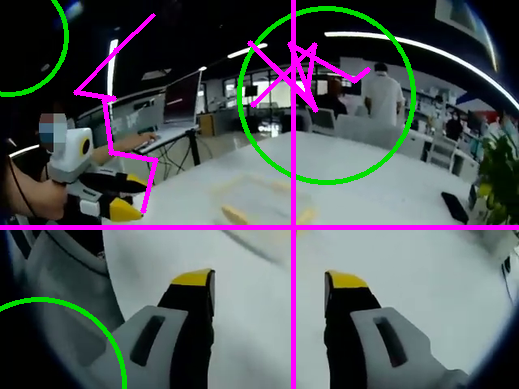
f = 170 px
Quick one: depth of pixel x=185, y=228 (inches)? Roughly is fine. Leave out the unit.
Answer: 13
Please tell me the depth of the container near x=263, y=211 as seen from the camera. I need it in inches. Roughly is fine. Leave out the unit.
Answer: 15
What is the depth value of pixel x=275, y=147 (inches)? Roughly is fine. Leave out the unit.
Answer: 31
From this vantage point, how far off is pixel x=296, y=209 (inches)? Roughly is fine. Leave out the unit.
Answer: 15
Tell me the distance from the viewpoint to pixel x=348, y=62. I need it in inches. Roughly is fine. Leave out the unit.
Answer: 140
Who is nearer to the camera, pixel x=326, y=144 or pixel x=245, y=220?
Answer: pixel x=245, y=220
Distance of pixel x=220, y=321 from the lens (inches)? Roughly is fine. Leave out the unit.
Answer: 7
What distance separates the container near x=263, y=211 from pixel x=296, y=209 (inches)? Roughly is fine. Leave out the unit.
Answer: 3
